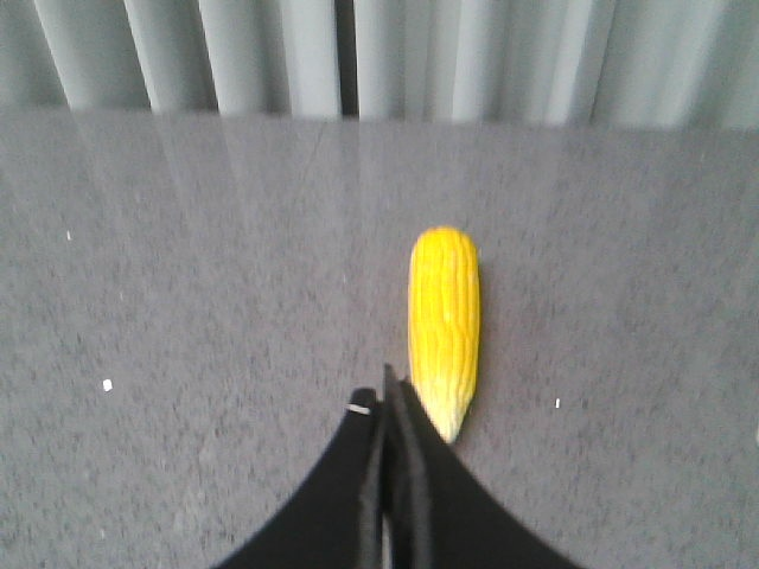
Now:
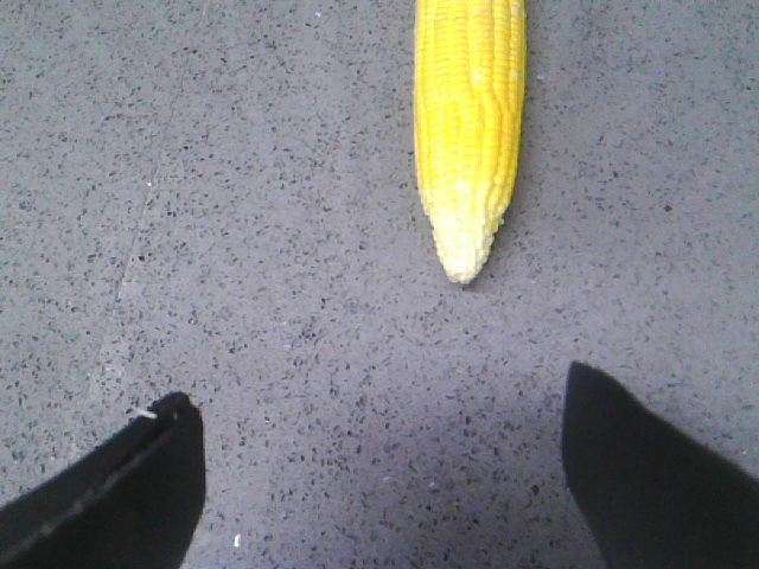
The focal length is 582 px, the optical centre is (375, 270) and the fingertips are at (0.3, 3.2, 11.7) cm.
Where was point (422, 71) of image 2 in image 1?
[413, 313]
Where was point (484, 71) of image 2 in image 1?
[452, 314]
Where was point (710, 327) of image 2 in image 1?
[620, 485]
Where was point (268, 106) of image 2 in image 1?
[309, 335]
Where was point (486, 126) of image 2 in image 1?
[454, 346]
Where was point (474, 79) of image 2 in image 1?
[446, 318]
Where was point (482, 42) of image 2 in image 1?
[450, 296]
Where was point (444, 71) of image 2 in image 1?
[427, 314]
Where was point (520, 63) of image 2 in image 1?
[475, 310]
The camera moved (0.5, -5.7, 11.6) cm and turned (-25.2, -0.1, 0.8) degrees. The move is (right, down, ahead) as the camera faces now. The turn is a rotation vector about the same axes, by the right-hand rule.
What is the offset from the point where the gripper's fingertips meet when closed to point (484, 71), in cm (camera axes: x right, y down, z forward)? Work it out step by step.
In image 1: (452, 314)
Lens distortion: small
Corrected for the turn = (452, 314) rotated by (25.2, 0.1, -0.8) degrees = (457, 47)
Shift in x = 457 - 484 = -27 px
Pixels from centre = 457 - 375 = 82 px
Depth = (focal length * move right - pixels from centre * move ahead) / shift = (582 * 0.5 - 82 * 11.6) / (-27) = (291 - 951.2) / (-27) = -660.2 / (-27) = 24.5 cm
Right of the camera = (x - centre x) * depth / focal length = (484 - 375) * 24.5 / 582 = 4.6 cm
Down from the camera = (y - centre y) * depth / focal length = (71 - 270) * 24.5 / 582 = -8.4 cm
From the fingertips = (right, down, depth) - fingertips = (4.6, -8.4, 24.5) - (0.3, 3.2, 11.7) = (4.3, -11.6, 12.8) cm
If I closed now, would that point be between the fingertips? no
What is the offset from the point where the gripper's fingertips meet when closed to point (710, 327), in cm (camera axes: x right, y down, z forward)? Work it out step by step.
In image 1: (620, 485)
Lens distortion: small
Corrected for the turn = (620, 485) rotated by (25.2, 0.1, -0.8) degrees = (608, 217)
Shift in y = 217 - 327 = -110 px
Pixels from centre = 217 - 270 = -53 px
Depth = (focal length * move down - pixels from centre * move ahead) / shift = (582 * (-5.7) - (-53) * 11.6) / (-110) = (-3317.4 - (-614.8)) / (-110) = -2702.6 / (-110) = 24.6 cm
Right of the camera ~ 14.0 cm
Down from the camera ~ 2.4 cm
From the fingertips = (right, down, depth) - fingertips = (14.0, 2.4, 24.6) - (0.3, 3.2, 11.7) = (13.7, -0.8, 12.9) cm
If I closed now, would that point be between the fingertips? no
